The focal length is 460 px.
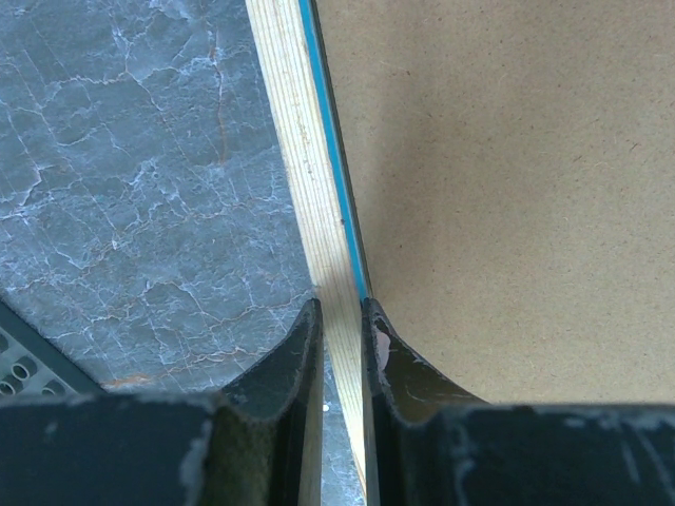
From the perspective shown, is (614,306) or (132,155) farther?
(132,155)

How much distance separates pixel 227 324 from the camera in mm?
184

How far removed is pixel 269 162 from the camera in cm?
15.5

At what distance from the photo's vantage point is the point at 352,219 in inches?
5.78

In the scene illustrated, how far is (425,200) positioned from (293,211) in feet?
0.15

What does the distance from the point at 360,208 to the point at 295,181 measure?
0.02 metres

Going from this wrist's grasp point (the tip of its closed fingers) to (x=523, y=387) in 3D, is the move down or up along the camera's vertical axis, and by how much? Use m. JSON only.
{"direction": "down", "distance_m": 0.030}

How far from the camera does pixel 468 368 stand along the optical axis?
0.16 meters

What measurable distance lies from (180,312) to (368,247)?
8.5 cm

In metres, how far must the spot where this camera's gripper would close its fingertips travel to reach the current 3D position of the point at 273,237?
0.04

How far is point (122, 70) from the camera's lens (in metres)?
0.15

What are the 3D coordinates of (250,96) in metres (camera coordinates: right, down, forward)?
(-0.028, -0.051, 0.148)

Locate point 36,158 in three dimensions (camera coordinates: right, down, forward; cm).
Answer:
(-11.4, -3.6, 17.4)

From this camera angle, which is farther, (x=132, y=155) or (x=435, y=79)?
(x=132, y=155)

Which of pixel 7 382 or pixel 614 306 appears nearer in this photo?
pixel 614 306

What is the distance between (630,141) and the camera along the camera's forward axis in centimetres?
12.6

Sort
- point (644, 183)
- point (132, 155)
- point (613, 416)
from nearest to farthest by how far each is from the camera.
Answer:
point (613, 416) < point (644, 183) < point (132, 155)

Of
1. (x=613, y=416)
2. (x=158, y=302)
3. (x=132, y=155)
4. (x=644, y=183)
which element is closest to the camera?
(x=613, y=416)

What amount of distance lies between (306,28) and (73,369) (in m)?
0.18

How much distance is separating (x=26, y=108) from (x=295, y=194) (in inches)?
4.27

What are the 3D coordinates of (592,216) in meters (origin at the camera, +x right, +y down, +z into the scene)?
(0.077, -0.011, 0.135)

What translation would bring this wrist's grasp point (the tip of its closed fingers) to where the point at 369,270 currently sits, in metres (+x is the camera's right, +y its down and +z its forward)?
(0.009, -0.013, 0.009)

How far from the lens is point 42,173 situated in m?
0.18

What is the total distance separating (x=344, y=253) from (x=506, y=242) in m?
0.05

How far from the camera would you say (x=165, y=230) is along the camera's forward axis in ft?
0.57

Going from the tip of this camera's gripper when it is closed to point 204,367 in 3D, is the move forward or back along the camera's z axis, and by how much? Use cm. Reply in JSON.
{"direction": "forward", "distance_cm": 4.6}

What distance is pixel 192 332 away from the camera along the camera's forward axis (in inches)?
7.46
